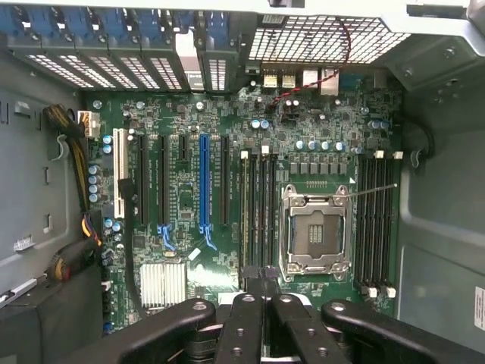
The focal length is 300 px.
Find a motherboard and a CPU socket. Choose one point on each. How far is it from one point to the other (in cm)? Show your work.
Motherboard: pixel (248, 181), depth: about 30.5 cm
CPU socket: pixel (315, 224), depth: about 31.1 cm
Difference across the image: about 8.3 cm
Depth difference = 31.1 - 30.5 = 0.6 cm
Distance = sqrt(difference across the image^2 + depth difference^2) = sqrt(8.3^2 + 0.6^2) = 8.3 cm
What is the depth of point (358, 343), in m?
0.095
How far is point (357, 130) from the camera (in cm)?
31.1
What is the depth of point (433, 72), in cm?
22.2
